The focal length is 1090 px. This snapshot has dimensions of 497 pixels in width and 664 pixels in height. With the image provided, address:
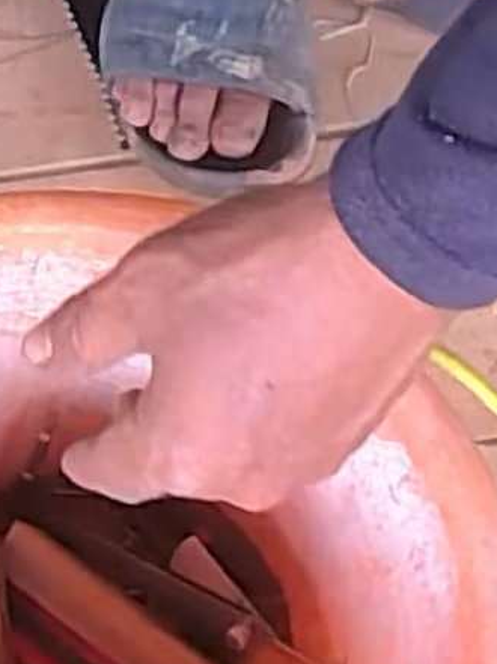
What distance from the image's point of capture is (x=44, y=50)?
2.137 feet

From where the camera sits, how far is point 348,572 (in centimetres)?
44.6

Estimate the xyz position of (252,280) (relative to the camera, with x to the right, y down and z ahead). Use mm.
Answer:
(1, -13, 278)

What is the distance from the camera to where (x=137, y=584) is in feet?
1.68

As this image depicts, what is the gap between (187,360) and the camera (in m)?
0.29

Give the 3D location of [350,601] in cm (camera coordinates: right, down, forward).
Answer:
(4.1, 10.9, 44.7)

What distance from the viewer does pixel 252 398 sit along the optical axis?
0.929 feet

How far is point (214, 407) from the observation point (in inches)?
11.27

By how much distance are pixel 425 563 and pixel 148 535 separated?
0.17 m

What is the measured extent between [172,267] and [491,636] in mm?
159

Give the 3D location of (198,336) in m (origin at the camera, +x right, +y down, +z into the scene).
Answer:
(-0.013, 0.001, 0.287)

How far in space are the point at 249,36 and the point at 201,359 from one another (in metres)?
0.35

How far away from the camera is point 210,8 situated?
595 mm

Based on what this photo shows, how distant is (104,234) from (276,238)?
143 mm

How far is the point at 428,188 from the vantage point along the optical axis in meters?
0.25

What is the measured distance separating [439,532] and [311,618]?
0.452 ft

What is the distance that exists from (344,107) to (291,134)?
57mm

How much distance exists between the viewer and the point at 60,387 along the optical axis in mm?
497
